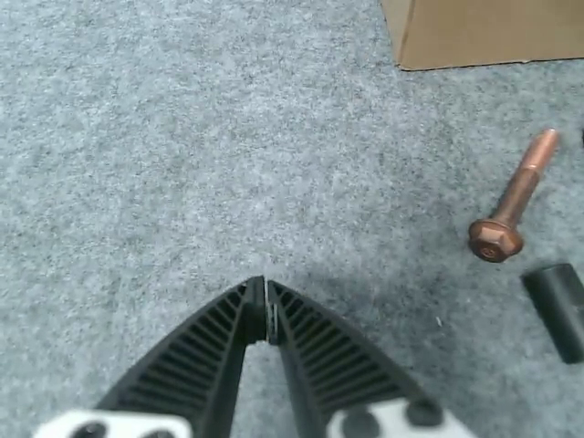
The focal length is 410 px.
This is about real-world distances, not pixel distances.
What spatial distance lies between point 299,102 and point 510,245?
0.082 m

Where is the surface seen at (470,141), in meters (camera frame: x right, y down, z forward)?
(0.065, -0.025, 0.146)

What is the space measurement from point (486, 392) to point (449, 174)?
0.229 feet

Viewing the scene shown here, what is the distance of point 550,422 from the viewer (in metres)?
0.129

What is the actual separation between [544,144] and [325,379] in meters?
0.116

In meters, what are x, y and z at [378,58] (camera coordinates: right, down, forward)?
(0.035, -0.057, 0.152)

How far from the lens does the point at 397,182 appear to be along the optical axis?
140 millimetres

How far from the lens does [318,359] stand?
9.5cm

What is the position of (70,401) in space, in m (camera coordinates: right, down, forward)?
(-0.061, 0.054, 0.119)

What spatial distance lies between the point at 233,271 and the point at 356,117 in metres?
0.068

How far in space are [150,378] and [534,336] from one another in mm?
116

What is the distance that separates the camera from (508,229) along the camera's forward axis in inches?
5.17

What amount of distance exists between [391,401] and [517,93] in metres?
0.127

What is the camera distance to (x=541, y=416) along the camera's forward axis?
129 millimetres

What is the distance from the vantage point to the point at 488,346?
5.09 inches

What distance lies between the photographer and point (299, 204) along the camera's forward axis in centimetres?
13.4

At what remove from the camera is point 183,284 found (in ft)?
0.426

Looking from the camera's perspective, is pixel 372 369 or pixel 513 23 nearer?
pixel 372 369

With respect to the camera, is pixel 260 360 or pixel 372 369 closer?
pixel 372 369

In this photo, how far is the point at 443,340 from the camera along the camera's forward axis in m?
0.129
